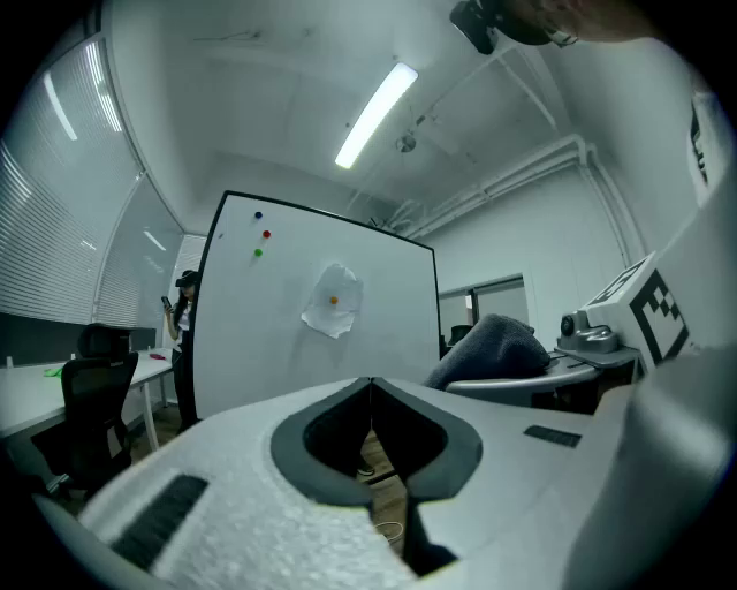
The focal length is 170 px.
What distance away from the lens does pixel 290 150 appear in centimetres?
209.3

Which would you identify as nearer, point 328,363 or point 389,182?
point 328,363

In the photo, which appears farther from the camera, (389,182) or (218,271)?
(389,182)

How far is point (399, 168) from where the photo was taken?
97.55 inches

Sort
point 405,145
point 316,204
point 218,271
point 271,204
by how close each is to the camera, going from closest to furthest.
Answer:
point 218,271
point 271,204
point 405,145
point 316,204

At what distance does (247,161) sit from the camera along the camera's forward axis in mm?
2092

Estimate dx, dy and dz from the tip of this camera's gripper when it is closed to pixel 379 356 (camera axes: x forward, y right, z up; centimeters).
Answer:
(66.9, 4.5, -23.4)

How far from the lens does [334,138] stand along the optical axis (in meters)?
1.978

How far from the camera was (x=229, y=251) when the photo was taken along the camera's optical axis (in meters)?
0.543

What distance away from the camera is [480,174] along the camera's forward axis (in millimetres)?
2105

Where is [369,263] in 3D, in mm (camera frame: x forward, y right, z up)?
(845, 6, 155)

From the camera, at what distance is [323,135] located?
1.909 m

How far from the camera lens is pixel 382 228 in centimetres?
316.2

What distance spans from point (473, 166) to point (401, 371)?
3032mm

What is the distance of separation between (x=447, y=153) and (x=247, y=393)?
3336 millimetres

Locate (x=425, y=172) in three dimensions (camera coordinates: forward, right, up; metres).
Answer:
(2.482, 0.964, 2.058)

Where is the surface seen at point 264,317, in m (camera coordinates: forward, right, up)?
(0.575, -0.377, -0.083)

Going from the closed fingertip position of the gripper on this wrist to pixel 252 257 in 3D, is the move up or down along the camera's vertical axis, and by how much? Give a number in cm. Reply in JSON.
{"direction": "up", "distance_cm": 19.6}

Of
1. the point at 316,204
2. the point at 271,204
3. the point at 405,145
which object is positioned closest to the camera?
the point at 271,204

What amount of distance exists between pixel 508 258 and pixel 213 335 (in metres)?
2.712

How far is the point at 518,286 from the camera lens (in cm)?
178.3

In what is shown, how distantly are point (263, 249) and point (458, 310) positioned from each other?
2.638 m

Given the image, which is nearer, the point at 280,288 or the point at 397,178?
the point at 280,288

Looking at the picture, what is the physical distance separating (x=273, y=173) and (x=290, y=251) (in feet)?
9.125

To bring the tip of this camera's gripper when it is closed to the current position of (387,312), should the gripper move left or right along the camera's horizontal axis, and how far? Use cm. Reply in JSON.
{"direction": "right", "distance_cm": 8.8}

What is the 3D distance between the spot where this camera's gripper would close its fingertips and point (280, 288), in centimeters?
62.0

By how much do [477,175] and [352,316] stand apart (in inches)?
116.70
